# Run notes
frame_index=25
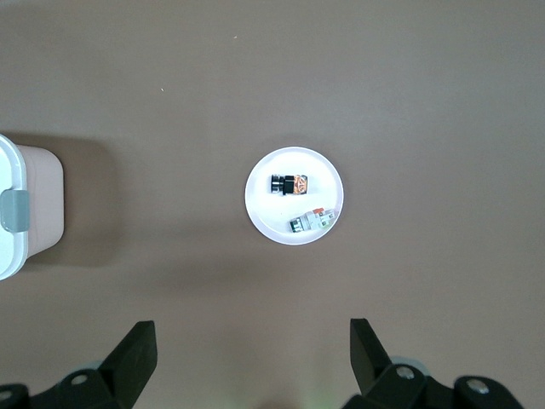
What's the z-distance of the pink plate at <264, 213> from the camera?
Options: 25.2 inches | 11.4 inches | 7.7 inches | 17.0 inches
25.2 inches
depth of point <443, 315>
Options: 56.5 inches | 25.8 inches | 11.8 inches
25.8 inches
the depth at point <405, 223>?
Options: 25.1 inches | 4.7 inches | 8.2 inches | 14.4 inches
25.1 inches
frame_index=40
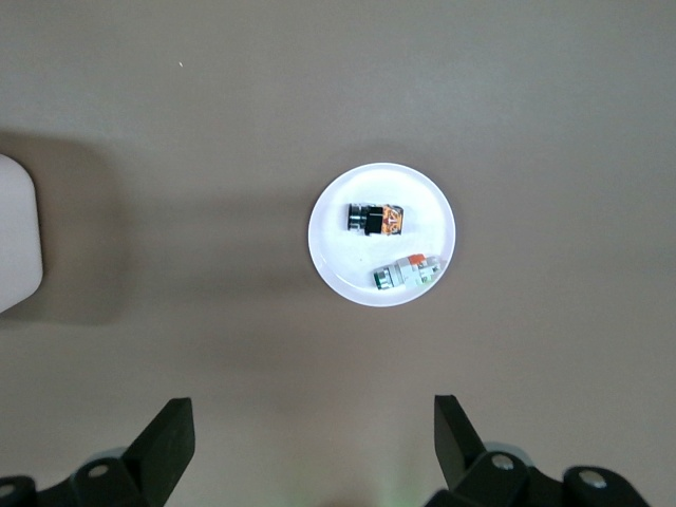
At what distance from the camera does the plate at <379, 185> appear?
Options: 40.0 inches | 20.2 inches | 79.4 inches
20.2 inches
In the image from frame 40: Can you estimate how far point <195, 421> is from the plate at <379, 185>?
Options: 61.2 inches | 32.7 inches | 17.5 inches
17.5 inches
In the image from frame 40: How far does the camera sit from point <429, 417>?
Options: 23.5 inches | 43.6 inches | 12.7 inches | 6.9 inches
23.5 inches
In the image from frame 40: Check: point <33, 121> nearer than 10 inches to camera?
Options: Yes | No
No
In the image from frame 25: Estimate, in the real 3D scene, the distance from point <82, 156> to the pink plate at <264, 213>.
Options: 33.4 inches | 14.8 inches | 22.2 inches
14.8 inches
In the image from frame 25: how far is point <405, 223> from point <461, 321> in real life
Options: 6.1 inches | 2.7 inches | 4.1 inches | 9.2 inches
9.2 inches
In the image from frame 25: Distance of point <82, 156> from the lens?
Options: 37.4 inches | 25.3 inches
25.3 inches
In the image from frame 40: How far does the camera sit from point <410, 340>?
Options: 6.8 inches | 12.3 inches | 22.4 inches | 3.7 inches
22.4 inches
